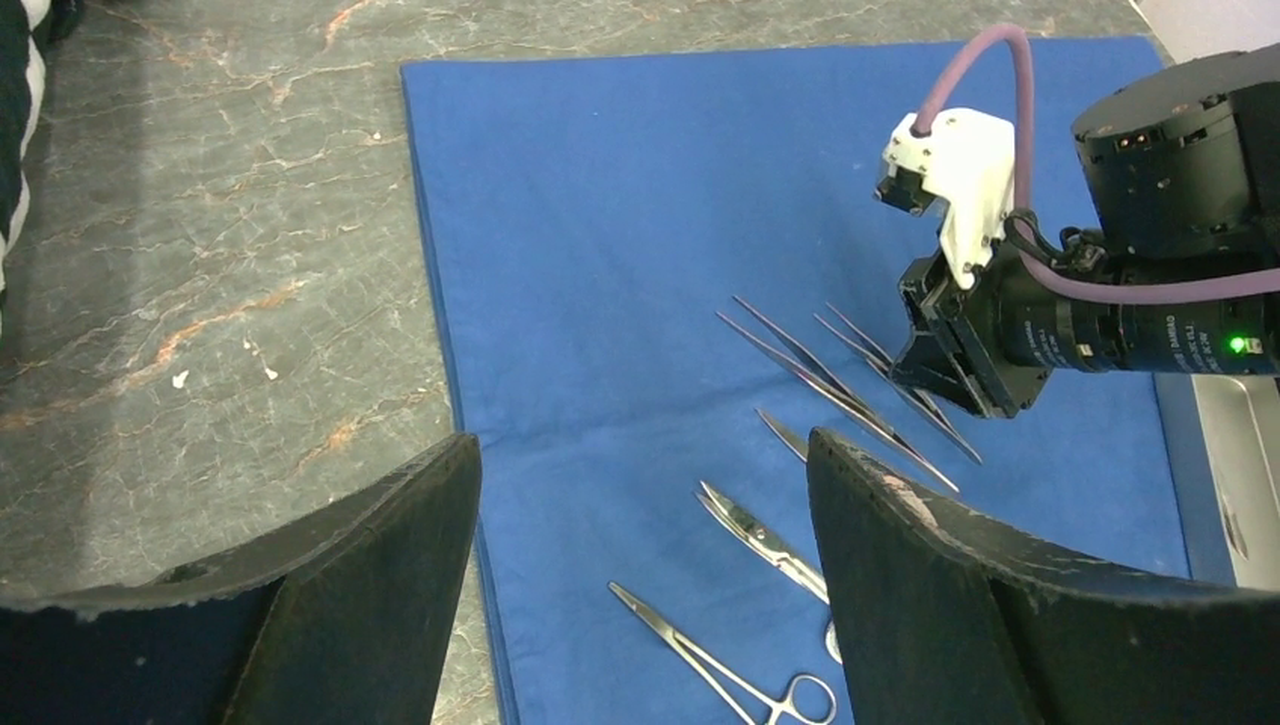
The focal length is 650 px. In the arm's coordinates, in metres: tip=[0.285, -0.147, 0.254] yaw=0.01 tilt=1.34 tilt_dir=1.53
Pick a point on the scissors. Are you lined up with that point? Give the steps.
Scissors: pixel (686, 648)
Going straight down, the gripper lands at: (569, 583)
Gap right in the picture: about 0.065 m
Gap up in the picture: about -0.033 m
Picture right, in the arm's axes = (cos(yaw), sin(yaw)) = (cos(0.01), sin(0.01)) = (1.000, 0.010)
Picture up, in the arm's axes = (-sin(yaw), cos(yaw)) = (-0.010, 1.000)
Move = gap right * picture right + gap up * picture up = 0.065 * (1.000, 0.010) + (-0.033) * (-0.010, 1.000) = (0.065, -0.032) m
Target = tip + move = (0.285, -0.147) + (0.065, -0.032) = (0.350, -0.179) m
Length of the move = sqrt(0.065^2 + (-0.032)^2) = 0.072 m
Lined up (within 0.02 m)? 0.072 >= 0.02, so no
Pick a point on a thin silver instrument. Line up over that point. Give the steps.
Thin silver instrument: pixel (815, 376)
Going straight down, the gripper lands at: (569, 583)
Gap right in the picture: about 0.156 m
Gap up in the picture: about 0.131 m
Picture right, in the arm's axes = (cos(yaw), sin(yaw)) = (cos(0.01), sin(0.01)) = (1.000, 0.010)
Picture up, in the arm's axes = (-sin(yaw), cos(yaw)) = (-0.010, 1.000)
Move = gap right * picture right + gap up * picture up = 0.156 * (1.000, 0.010) + 0.131 * (-0.010, 1.000) = (0.155, 0.133) m
Target = tip + move = (0.285, -0.147) + (0.155, 0.133) = (0.440, -0.014) m
Length of the move = sqrt(0.155^2 + 0.133^2) = 0.204 m
Lined up to begin with (within 0.02 m)? 0.204 >= 0.02, so no
